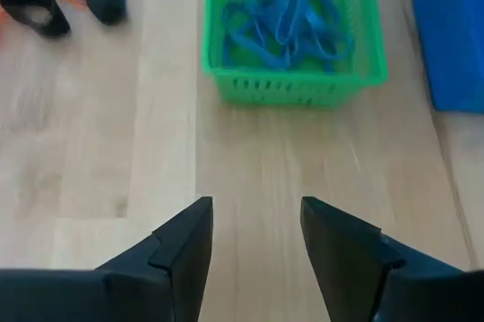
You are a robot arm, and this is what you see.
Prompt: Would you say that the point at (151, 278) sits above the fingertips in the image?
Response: No.

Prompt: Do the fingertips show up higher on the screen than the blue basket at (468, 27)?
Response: No.

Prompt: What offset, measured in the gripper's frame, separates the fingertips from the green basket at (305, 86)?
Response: Approximately 1.4 in to the right, 1.5 in up and 3.5 in forward.

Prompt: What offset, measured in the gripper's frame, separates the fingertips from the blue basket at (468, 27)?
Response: Approximately 5.6 in to the right, 3.0 in up and 4.4 in forward.

